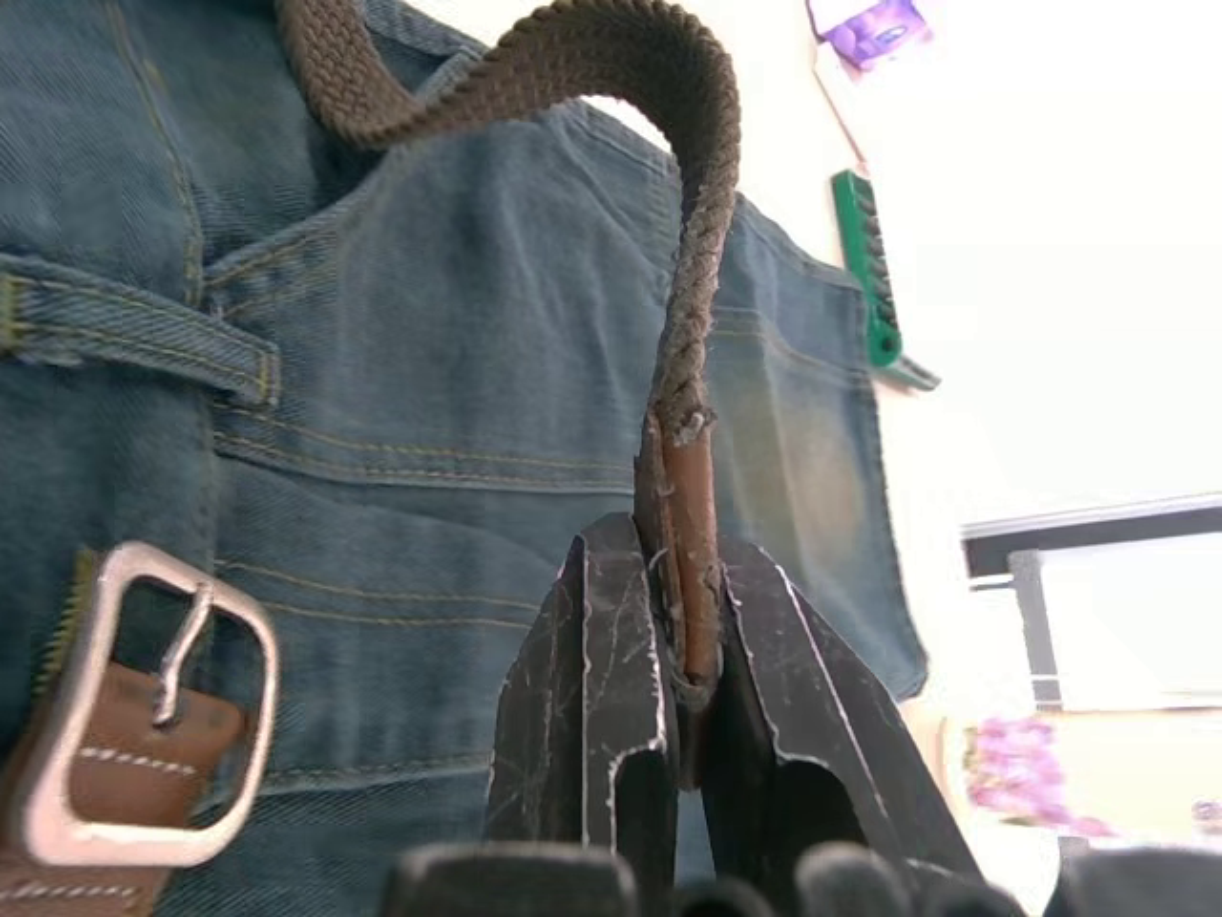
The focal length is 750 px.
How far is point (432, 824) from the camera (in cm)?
16.3
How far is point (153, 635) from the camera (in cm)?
12.2
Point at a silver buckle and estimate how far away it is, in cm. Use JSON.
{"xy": [44, 826], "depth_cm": 9.6}
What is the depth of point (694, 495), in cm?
7.5
